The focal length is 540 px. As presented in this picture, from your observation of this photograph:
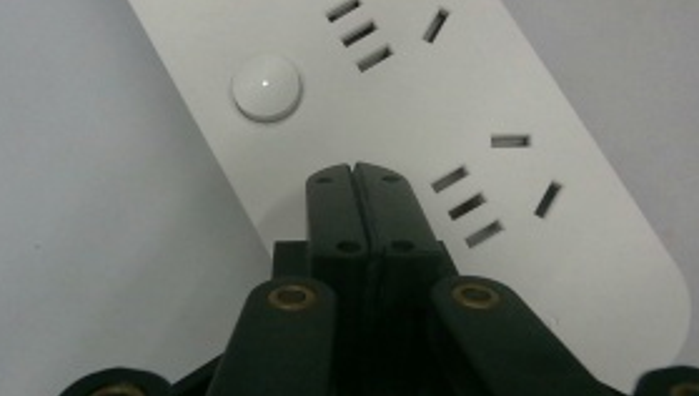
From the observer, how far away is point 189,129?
0.475 feet

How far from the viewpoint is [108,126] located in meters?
0.146

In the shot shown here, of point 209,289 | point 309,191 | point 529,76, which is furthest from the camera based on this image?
point 209,289

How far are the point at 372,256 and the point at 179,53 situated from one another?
0.068m

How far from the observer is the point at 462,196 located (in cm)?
11.0

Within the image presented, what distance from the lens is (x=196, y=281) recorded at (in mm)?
137

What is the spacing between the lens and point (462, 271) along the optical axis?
10.7 centimetres

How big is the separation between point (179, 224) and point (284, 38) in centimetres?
5.6

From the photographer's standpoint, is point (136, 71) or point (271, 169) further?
point (136, 71)

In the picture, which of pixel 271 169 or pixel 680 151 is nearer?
pixel 271 169

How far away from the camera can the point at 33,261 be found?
0.139m

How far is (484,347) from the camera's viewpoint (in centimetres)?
6.2

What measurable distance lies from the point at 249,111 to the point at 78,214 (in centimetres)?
6.3

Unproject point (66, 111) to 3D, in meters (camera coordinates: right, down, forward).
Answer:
(-0.078, -0.024, 0.147)

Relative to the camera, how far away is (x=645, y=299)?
0.105 meters

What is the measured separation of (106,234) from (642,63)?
0.145 metres

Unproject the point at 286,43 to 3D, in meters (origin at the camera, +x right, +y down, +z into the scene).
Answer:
(-0.013, -0.032, 0.117)

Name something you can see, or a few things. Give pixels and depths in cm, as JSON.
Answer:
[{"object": "round button", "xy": [266, 86], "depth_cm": 11.4}]
